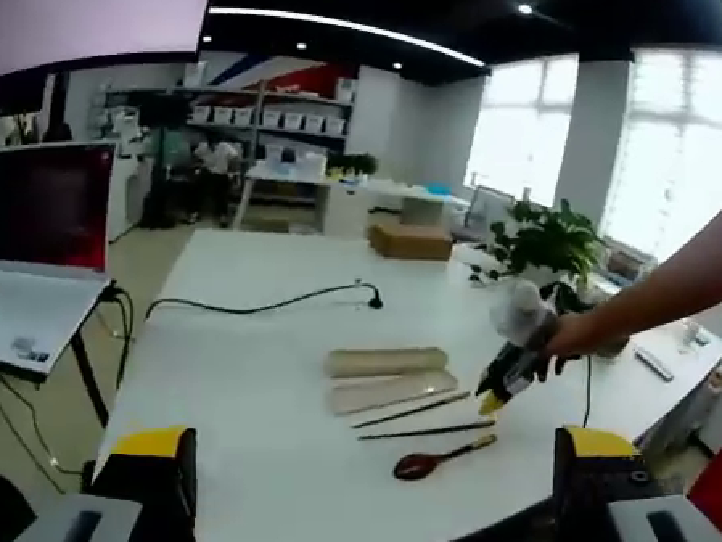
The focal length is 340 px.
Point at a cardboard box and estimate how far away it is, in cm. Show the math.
Pixel: (402, 242)
Opposite edges: (368, 238), (453, 245)
Size in the image = √((453 − 368)² + (245 − 238)²) = 85 px
Real size ≈ 33.9 cm
Distance from the camera = focal length × real size ÷ size in the image = 340 × 33.9 ÷ 85 = 135.6 cm
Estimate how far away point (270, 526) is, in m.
0.286
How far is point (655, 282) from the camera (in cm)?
30.0
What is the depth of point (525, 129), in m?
3.794
